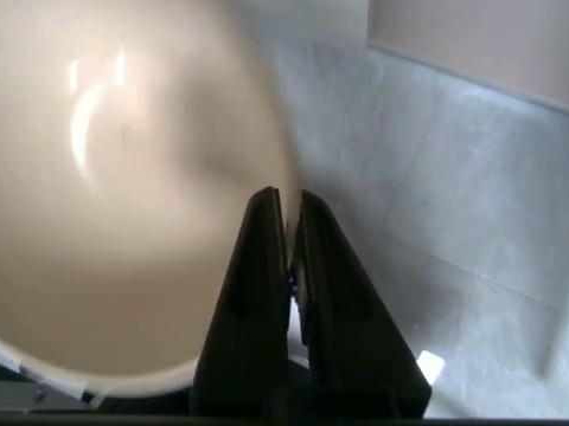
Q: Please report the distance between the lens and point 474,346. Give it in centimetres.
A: 64.8 cm
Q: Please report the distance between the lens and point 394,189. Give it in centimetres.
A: 66.2 cm
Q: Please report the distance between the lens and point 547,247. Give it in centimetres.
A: 61.6 cm
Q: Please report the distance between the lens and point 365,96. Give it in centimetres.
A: 65.9 cm
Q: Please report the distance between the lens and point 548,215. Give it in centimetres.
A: 61.4 cm
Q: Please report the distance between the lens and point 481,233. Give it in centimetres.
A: 63.4 cm
